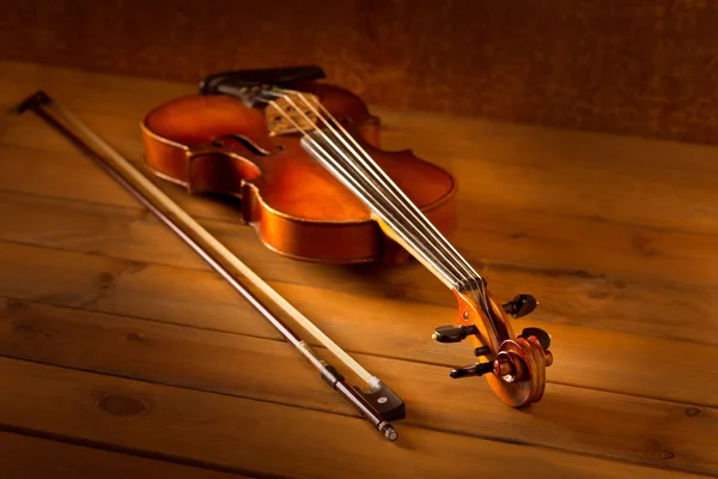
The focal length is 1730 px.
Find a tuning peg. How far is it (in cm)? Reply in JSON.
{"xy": [454, 333], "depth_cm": 107.3}
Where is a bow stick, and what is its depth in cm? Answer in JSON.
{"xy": [226, 262], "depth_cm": 126.5}
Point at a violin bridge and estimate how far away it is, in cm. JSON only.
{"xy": [292, 114], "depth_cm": 133.6}
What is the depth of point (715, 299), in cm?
123.6
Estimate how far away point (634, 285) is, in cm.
125.3
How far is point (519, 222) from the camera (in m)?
1.347
